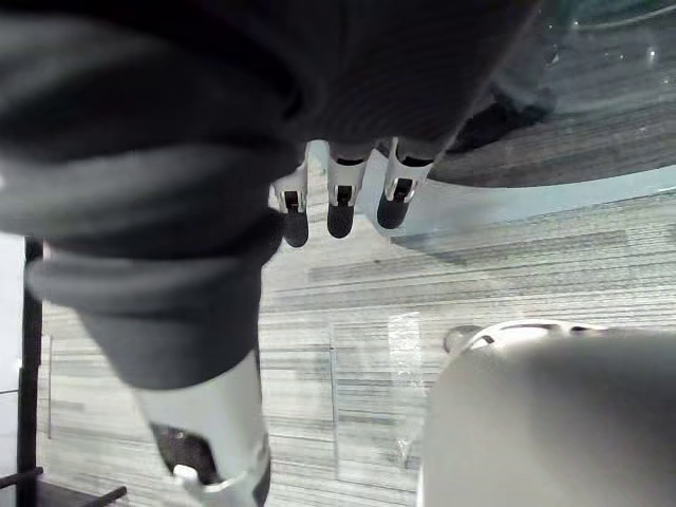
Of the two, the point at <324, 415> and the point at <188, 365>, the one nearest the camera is the point at <188, 365>.
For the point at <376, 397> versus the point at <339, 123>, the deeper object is the point at <376, 397>.
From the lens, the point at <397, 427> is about 644mm away.
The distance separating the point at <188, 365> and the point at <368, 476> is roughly 739mm.
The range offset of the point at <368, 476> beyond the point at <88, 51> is 627mm.
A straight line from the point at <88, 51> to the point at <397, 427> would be 719mm long.
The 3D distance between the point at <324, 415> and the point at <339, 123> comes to 727mm.
